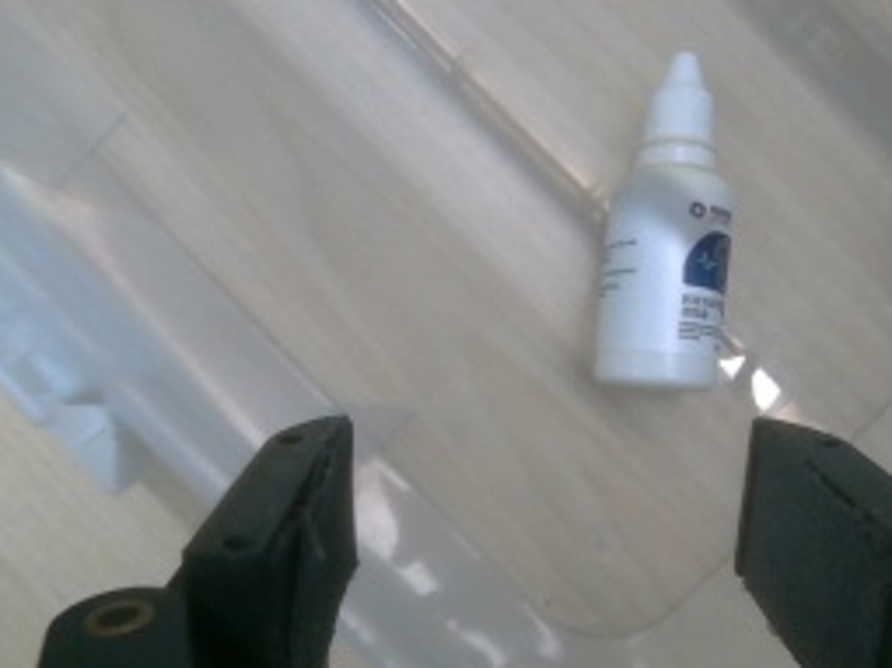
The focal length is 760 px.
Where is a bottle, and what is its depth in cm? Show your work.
Location: (666, 243)
Edges: (655, 387), (682, 53)
Size in pixels = √((682 − 655)² + (387 − 53)²) = 335 px
Physical size ≈ 8.6 cm
Distance = focal length × physical size ÷ size in pixels = 760 × 8.6 ÷ 335 = 19.5 cm
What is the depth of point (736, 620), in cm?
21.5
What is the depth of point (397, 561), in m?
0.220
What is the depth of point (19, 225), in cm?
13.3
